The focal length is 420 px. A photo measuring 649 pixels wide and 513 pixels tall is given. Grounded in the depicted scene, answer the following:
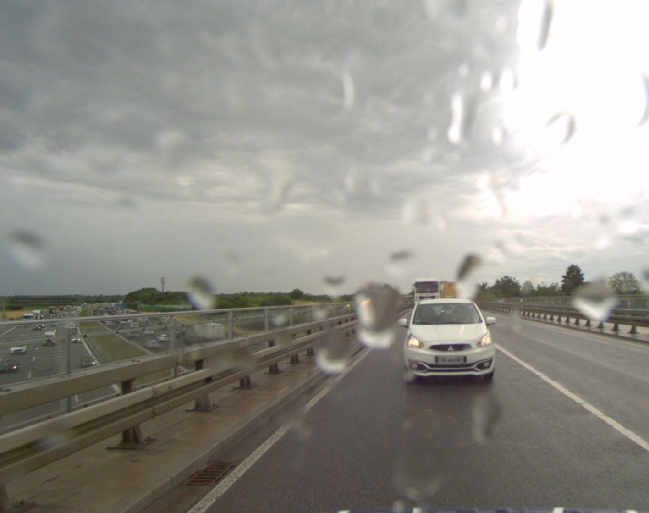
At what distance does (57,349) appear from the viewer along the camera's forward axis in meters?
5.22

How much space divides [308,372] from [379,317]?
15.5 meters

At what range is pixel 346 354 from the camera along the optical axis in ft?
39.0

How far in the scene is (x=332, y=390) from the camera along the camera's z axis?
24.8ft

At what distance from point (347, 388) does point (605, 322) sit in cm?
1183

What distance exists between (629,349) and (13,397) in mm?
12258

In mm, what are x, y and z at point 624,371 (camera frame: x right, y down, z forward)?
(6011, 2260, 7129)

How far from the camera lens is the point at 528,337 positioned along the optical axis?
14.0 meters

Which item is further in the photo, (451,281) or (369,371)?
(451,281)

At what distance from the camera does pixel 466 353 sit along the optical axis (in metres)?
7.01

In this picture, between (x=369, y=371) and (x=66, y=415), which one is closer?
(x=66, y=415)

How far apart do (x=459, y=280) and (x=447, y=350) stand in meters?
52.8

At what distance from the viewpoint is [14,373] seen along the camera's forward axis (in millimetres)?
4722

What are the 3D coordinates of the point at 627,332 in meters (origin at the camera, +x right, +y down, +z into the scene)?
(11.12, 2.69, 13.14)

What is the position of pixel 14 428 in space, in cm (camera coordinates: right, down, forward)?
(-211, 123, 340)

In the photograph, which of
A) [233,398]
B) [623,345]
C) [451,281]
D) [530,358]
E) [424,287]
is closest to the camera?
[233,398]

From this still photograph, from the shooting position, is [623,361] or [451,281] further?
[451,281]

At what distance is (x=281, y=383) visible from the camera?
8005 millimetres

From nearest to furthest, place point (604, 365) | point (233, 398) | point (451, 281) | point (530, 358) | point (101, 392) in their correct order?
1. point (101, 392)
2. point (233, 398)
3. point (604, 365)
4. point (530, 358)
5. point (451, 281)

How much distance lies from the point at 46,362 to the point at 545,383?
23.1 ft

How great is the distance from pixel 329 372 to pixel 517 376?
409cm

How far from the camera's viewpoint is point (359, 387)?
7577mm

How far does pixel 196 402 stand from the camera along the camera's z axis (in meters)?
5.16
